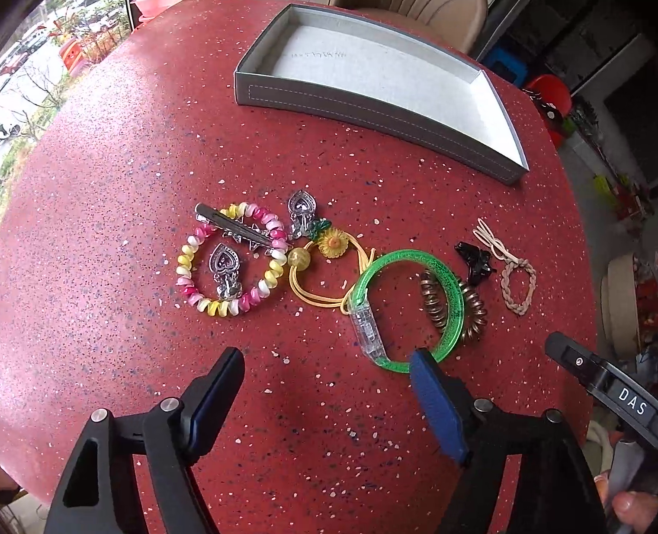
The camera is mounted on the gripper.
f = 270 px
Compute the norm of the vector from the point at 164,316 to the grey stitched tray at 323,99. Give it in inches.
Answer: 7.5 in
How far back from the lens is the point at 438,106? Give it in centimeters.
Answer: 24.0 cm
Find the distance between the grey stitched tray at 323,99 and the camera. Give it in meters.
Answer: 0.180 m
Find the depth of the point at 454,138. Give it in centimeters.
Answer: 20.2 cm
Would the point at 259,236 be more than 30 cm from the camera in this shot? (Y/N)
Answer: N
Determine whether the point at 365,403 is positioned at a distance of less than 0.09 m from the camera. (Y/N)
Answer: N
